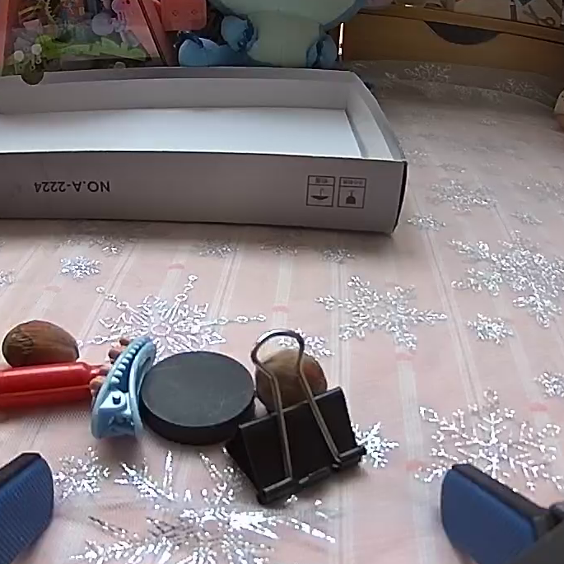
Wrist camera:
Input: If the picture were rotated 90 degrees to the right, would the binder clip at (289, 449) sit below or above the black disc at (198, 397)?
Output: below
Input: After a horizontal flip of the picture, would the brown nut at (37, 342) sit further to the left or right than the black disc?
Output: right
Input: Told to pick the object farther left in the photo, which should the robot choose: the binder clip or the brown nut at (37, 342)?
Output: the brown nut
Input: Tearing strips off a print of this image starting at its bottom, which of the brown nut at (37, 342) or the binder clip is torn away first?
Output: the binder clip
